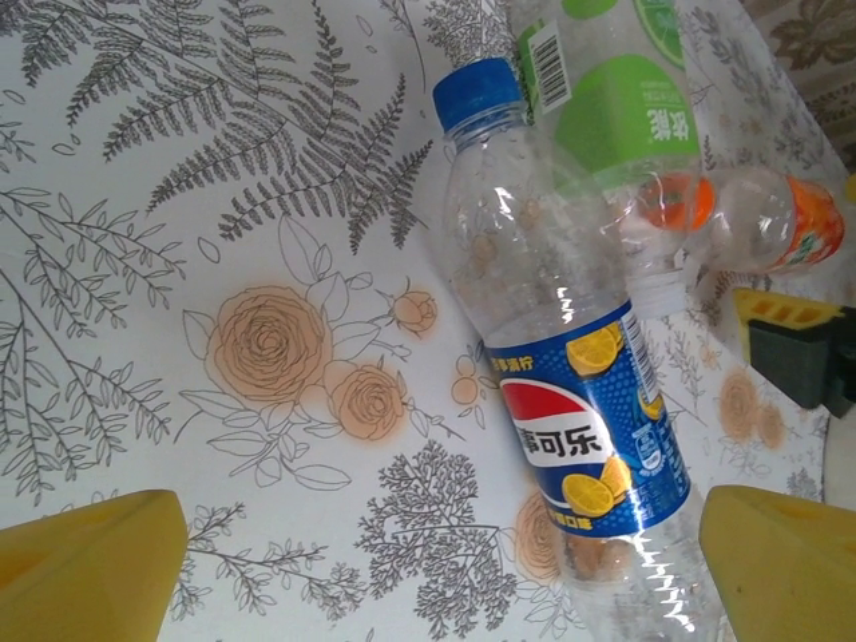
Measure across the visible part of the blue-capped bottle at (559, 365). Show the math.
Actual span ≈ 5.3 cm
Opposite edges: (502, 388), (641, 332)
Span in pixels = √((641 − 502)² + (388 − 332)²) = 150 px
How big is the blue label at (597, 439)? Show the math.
Actual span ≈ 7.5 cm
Opposite edges: (562, 334), (629, 533)
Span in pixels = √((629 − 562)² + (533 − 334)²) = 210 px
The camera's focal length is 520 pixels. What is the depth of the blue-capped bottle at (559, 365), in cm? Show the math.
Distance = focal length × actual span ÷ span in pixels = 520 × 5.3 ÷ 150 = 18.4 cm
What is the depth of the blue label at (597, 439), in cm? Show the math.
Distance = focal length × actual span ÷ span in pixels = 520 × 7.5 ÷ 210 = 18.6 cm
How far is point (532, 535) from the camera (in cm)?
22.6
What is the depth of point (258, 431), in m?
0.168
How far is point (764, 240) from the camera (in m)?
0.275
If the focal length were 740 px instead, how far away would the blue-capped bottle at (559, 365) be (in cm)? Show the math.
Distance = focal length × actual span ÷ span in pixels = 740 × 5.3 ÷ 150 = 26.1 cm
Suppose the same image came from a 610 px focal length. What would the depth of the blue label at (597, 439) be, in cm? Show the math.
Distance = focal length × actual span ÷ span in pixels = 610 × 7.5 ÷ 210 = 21.8 cm
